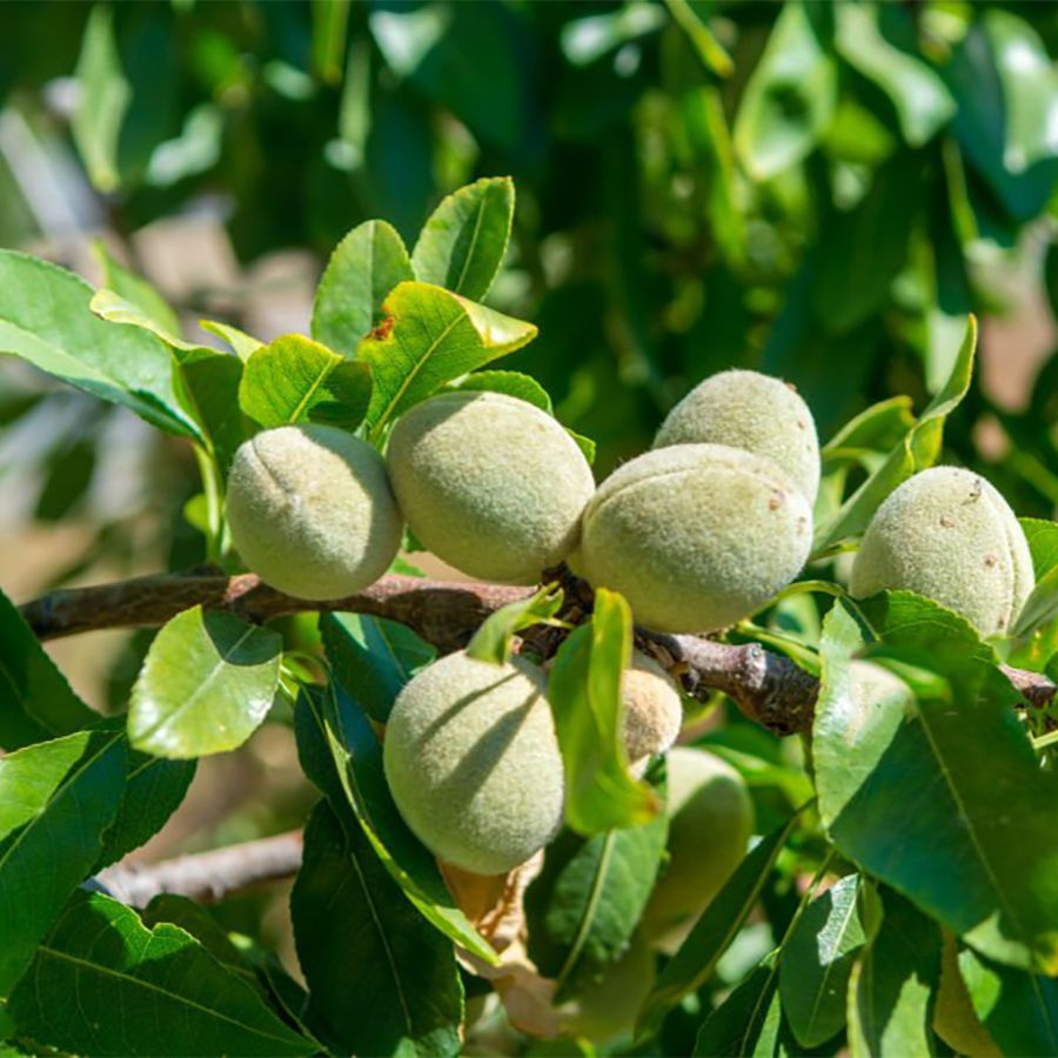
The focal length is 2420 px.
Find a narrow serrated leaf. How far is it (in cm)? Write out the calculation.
Location: (203, 685)
Opposite edges: (138, 749), (266, 628)
Span in pixels = sqrt((266 - 138)**2 + (749 - 628)**2) = 176 px
Real span ~ 2.5 cm
Depth = focal length * real span / span in pixels = 2420 * 2.5 / 176 = 34.4 cm
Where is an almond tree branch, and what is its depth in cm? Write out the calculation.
Location: (452, 630)
Opposite edges: (21, 609), (1044, 701)
Span in pixels = sqrt((1044 - 21)**2 + (701 - 609)**2) = 1027 px
Real span ~ 16.2 cm
Depth = focal length * real span / span in pixels = 2420 * 16.2 / 1027 = 38.2 cm
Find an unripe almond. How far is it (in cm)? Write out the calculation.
Location: (696, 536)
Opposite edges: (581, 548), (811, 522)
Span in pixels = sqrt((811 - 581)**2 + (548 - 522)**2) = 231 px
Real span ~ 3.3 cm
Depth = focal length * real span / span in pixels = 2420 * 3.3 / 231 = 34.6 cm
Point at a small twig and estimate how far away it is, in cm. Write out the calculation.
Location: (206, 872)
Opposite edges: (102, 889), (300, 856)
Span in pixels = sqrt((300 - 102)**2 + (889 - 856)**2) = 201 px
Real span ~ 4.2 cm
Depth = focal length * real span / span in pixels = 2420 * 4.2 / 201 = 50.6 cm
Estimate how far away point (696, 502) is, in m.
0.344
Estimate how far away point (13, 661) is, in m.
0.402
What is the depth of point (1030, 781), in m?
0.335
